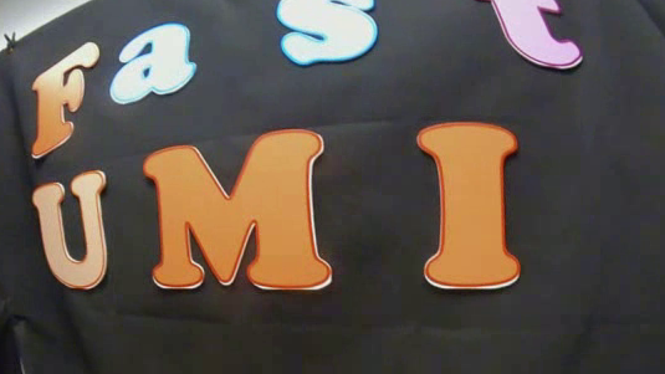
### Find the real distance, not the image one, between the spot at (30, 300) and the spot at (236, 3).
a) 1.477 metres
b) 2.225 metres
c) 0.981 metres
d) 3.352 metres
c) 0.981 metres

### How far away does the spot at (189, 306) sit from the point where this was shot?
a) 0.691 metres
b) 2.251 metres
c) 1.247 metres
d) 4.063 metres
a) 0.691 metres

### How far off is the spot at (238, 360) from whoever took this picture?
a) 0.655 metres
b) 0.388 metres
a) 0.655 metres

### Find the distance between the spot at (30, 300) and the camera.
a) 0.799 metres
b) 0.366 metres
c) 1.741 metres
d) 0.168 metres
a) 0.799 metres

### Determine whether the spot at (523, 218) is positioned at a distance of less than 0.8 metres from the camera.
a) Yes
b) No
a) Yes

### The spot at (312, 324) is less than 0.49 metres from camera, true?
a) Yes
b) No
b) No

